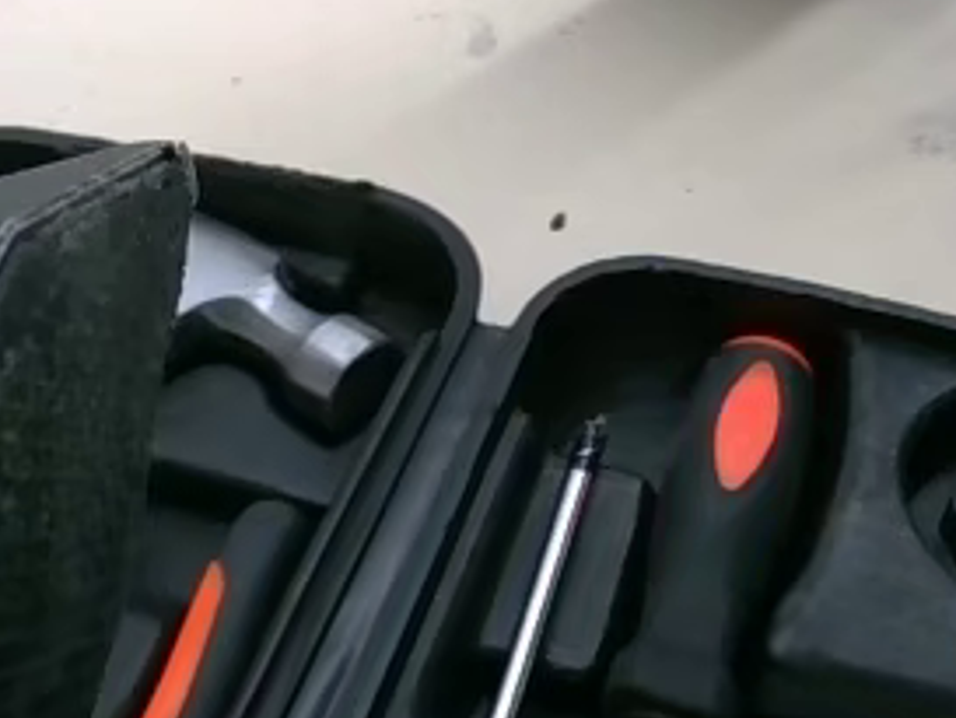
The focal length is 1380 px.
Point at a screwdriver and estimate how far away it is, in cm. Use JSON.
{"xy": [744, 439], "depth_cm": 25.4}
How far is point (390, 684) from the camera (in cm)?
21.2
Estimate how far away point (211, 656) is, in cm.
21.1
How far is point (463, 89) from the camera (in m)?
0.363
